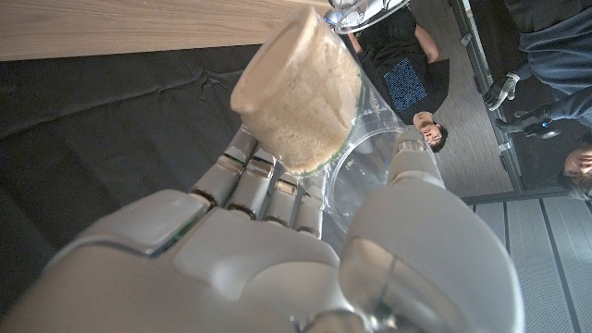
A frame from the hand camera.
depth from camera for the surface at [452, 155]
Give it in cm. Its depth is about 191.7 cm.
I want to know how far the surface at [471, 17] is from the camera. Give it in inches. Estimated at 55.7 in.
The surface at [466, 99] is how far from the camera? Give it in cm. About 167.4 cm from the camera.
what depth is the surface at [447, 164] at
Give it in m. Roughly 1.975 m from the viewpoint.
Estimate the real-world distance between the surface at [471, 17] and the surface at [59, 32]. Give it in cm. They're about 206.2 cm apart.
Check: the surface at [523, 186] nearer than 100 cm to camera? no
